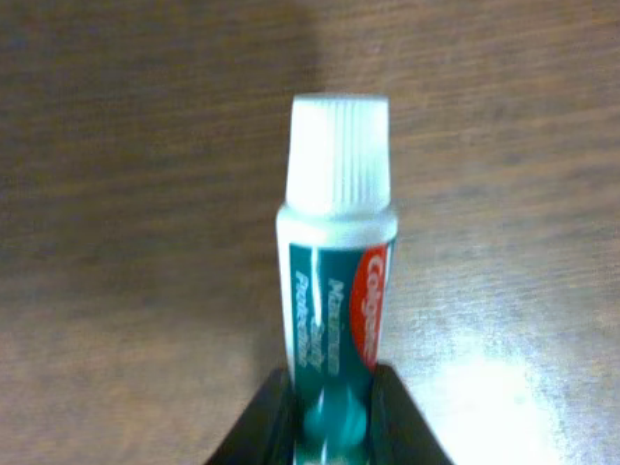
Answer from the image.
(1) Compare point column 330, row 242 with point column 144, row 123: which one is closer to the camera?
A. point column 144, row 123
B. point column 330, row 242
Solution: B
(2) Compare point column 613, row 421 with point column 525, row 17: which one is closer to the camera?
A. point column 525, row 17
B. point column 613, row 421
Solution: A
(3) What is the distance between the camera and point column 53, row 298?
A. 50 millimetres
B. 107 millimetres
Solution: B
